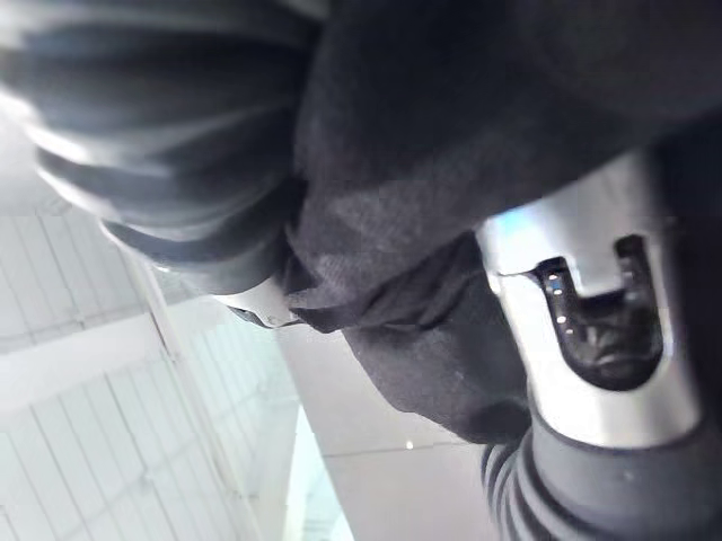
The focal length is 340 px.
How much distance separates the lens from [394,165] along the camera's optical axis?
0.087 m

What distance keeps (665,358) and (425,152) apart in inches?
2.62

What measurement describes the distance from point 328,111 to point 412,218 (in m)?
0.047

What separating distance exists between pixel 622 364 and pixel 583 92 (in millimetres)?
62

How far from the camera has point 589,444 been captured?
0.261ft

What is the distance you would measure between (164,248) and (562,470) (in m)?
0.109

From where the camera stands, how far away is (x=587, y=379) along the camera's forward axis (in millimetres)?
76

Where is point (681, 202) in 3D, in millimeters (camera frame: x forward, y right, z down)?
(67, 65, -16)

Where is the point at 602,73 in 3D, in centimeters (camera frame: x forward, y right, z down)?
(7.5, 5.5, -4.6)

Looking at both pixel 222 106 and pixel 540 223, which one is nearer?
pixel 222 106

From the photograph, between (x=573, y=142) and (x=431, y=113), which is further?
(x=573, y=142)

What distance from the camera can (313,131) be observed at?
5.9 cm

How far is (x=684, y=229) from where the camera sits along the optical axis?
0.067 meters

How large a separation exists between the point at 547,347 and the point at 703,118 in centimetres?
7.0

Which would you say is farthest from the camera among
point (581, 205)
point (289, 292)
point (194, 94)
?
point (289, 292)

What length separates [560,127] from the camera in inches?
3.23

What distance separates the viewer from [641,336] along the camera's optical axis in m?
0.073

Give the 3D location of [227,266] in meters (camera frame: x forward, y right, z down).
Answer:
(0.075, -0.028, -0.004)

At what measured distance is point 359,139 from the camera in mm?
63

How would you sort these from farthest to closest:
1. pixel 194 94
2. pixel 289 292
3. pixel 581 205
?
pixel 289 292, pixel 581 205, pixel 194 94

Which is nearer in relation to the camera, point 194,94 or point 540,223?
point 194,94

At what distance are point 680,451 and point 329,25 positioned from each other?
113 mm

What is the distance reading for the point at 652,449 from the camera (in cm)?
7.4
